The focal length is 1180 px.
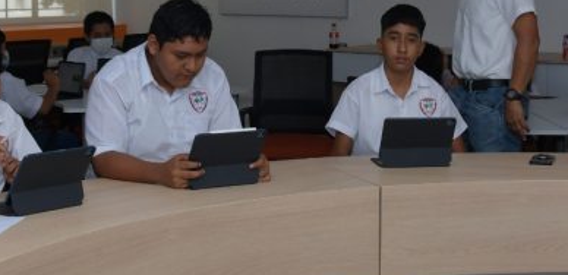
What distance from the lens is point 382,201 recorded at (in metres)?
3.41

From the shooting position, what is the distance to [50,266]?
8.75 ft

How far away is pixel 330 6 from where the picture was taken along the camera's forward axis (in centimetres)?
918

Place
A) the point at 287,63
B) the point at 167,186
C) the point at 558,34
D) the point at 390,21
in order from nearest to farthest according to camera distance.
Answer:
the point at 167,186 < the point at 390,21 < the point at 287,63 < the point at 558,34

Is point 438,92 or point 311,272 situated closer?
point 311,272

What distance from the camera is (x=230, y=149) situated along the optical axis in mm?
3289

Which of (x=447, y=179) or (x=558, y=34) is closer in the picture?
(x=447, y=179)

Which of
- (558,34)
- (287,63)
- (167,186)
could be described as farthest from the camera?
(558,34)

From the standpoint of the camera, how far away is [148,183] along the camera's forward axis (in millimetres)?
3367

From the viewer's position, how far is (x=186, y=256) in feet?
9.96

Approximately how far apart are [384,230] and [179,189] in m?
0.61

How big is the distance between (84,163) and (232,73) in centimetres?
691

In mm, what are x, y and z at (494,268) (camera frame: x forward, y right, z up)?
(3542, 629, -391)

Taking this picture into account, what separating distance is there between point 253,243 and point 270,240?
5cm

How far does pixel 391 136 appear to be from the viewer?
363 cm

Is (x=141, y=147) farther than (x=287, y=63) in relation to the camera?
No

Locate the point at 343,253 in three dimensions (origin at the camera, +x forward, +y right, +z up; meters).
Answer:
(3.37, 0.17, -0.33)

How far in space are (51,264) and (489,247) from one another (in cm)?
142

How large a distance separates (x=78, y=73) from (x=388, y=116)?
9.80 ft

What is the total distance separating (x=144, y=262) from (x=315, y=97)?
3688 millimetres

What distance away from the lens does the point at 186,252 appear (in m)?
3.03

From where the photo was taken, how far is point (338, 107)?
4.28 meters

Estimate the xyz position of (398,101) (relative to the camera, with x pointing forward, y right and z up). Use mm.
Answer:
(4208, 412, 128)
